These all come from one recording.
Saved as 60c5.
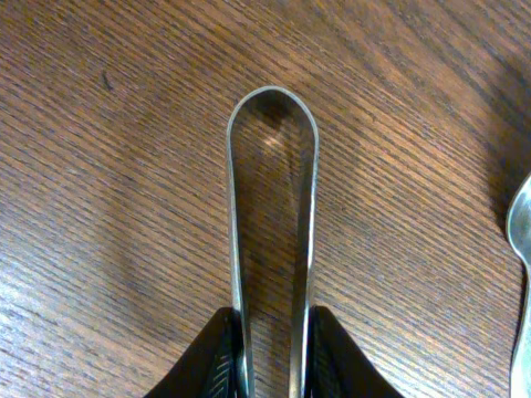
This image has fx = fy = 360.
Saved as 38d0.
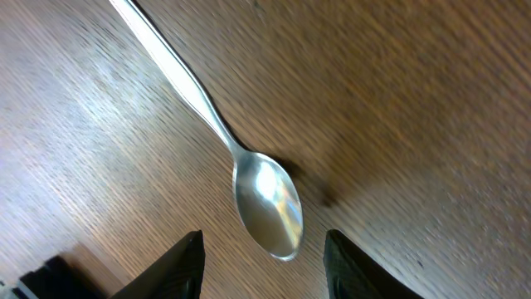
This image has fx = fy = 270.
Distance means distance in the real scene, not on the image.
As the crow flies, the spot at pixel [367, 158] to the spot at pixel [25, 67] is 16.4 cm.
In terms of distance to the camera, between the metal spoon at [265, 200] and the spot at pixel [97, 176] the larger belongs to the spot at pixel [97, 176].
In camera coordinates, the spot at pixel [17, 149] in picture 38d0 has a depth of 14.7 cm.
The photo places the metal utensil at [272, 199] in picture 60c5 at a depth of 9.9 cm.
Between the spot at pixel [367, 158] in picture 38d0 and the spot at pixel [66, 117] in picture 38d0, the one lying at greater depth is the spot at pixel [66, 117] in picture 38d0.
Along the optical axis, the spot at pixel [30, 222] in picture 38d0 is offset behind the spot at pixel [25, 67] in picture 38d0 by 3.0 cm.
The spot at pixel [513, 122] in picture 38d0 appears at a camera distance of 8.4 cm.
